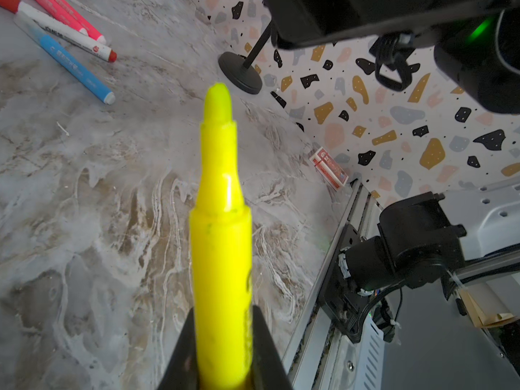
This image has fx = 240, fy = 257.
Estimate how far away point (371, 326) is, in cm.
35.1
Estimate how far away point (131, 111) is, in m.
0.312
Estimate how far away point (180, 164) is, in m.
0.311
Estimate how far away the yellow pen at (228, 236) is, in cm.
5.5
